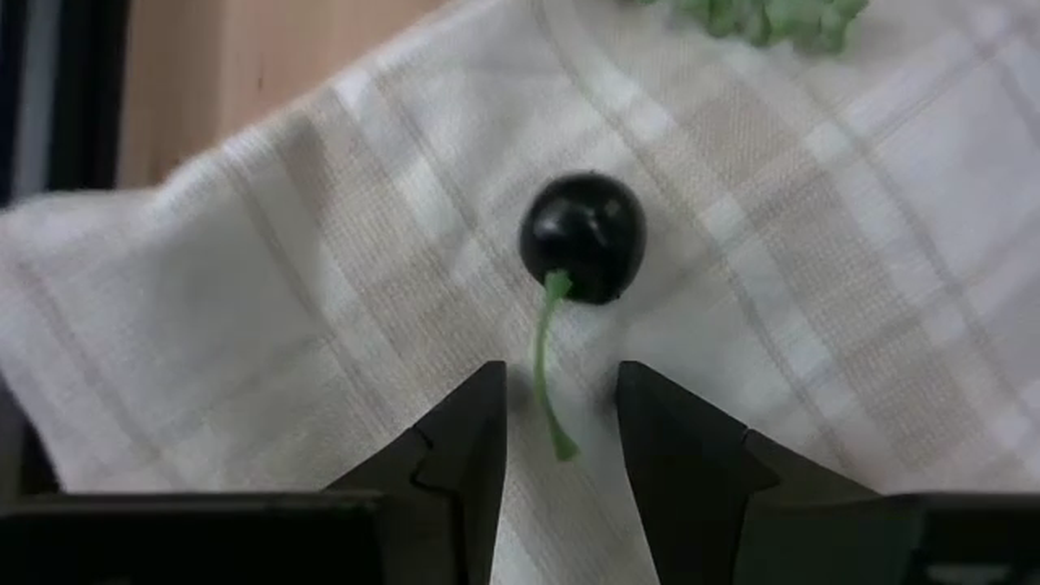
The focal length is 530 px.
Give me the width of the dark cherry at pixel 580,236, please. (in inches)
0.9 in

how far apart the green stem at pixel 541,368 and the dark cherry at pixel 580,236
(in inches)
1.1 in

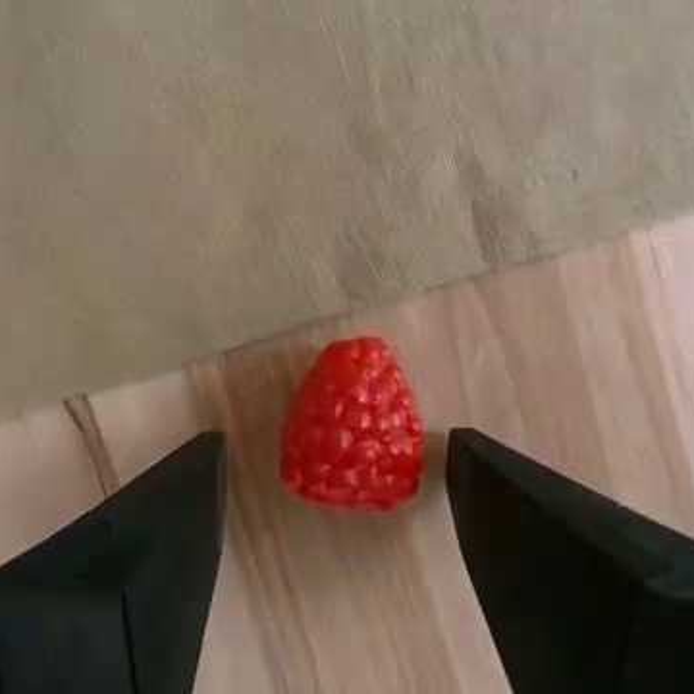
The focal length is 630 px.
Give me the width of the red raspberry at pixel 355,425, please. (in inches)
0.9 in

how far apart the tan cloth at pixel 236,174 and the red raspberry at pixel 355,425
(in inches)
2.0 in

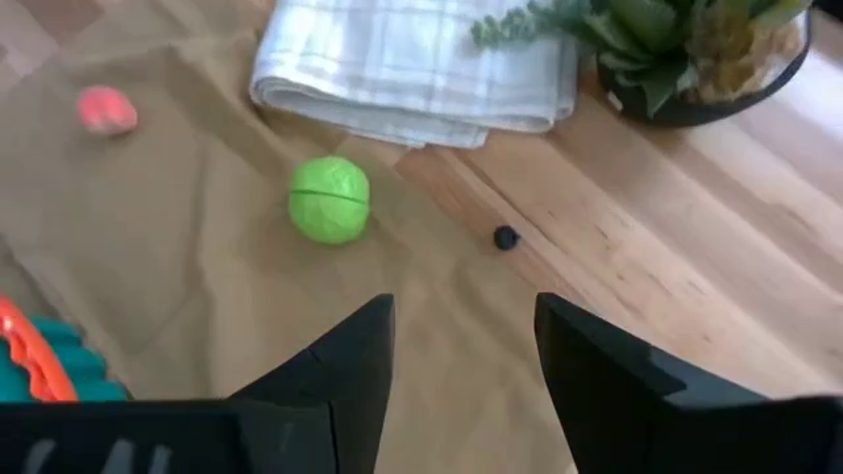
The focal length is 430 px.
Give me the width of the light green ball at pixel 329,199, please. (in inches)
1.8 in

